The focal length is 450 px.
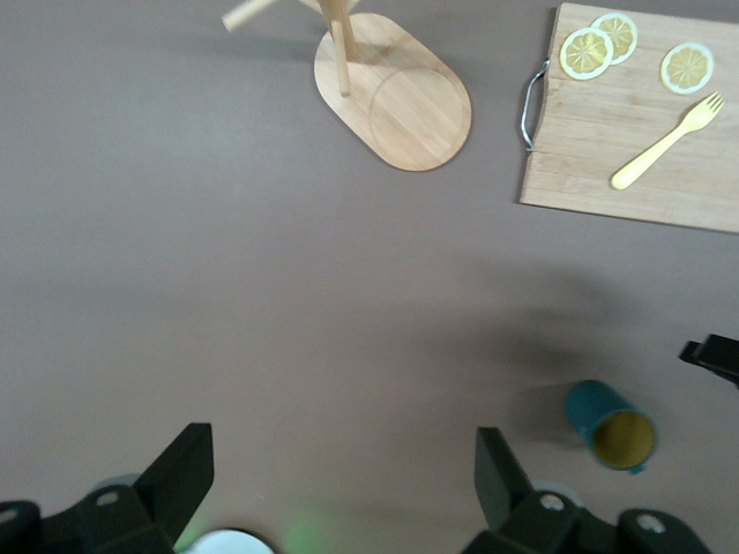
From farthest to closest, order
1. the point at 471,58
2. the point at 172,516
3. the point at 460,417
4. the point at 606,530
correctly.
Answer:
the point at 460,417, the point at 471,58, the point at 172,516, the point at 606,530

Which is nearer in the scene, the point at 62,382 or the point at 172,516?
the point at 172,516

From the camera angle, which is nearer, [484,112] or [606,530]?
[606,530]

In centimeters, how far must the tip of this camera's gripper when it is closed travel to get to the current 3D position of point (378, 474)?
55.8

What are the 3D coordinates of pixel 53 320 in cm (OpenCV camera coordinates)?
(-46.8, 5.6, 64.9)

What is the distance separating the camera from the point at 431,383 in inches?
25.26

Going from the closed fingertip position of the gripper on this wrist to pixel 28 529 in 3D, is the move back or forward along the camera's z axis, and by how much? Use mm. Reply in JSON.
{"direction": "back", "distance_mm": 68}

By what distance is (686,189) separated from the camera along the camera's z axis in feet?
1.846

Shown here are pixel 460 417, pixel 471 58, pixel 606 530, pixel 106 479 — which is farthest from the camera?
pixel 106 479

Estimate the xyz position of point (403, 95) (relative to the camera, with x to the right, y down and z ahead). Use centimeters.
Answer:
(3.8, -23.6, 56.3)

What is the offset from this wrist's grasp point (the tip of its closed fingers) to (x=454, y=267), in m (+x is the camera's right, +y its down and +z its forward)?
(0.121, -0.082, 0.445)

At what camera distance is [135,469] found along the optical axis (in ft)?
2.263

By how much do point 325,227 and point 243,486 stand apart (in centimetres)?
42.0

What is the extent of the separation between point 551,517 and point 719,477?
0.761 meters

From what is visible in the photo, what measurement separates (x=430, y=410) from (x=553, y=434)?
0.184 m

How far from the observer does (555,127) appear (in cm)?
55.5

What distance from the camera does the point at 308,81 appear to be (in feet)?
1.882

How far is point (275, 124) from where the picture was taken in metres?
0.585

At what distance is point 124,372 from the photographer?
66.0 centimetres

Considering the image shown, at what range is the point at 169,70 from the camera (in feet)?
1.898

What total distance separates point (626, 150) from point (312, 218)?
0.410m

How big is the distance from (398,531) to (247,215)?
1.734ft

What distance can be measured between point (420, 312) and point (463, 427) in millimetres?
185

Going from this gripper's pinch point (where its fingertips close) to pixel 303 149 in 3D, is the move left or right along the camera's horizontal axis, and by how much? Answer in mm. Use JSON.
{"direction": "left", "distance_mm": 82}

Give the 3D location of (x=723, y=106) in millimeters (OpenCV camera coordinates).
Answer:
(428, -214, 542)

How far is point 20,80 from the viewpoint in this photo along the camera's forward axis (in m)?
0.589

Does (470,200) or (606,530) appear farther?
(470,200)
